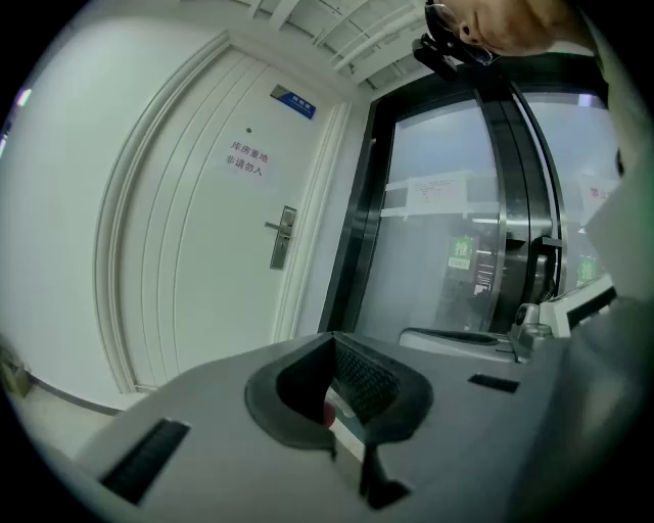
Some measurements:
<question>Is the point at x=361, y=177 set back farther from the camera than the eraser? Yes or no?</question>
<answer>I don't see an eraser.</answer>
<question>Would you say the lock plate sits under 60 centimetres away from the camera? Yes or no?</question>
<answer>no</answer>
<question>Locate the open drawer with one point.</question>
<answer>I can't tell, because I don't see any open drawer.</answer>
